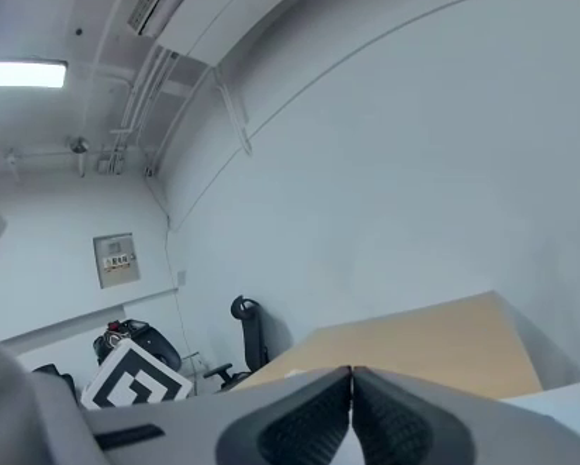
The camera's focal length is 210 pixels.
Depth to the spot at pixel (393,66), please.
829 mm or so.
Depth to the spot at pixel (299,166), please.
1220 mm or so.
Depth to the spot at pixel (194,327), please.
2266 mm or so.
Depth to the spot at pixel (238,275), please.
1674 mm or so.
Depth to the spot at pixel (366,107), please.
935 mm or so.
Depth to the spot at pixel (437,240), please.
746 mm or so.
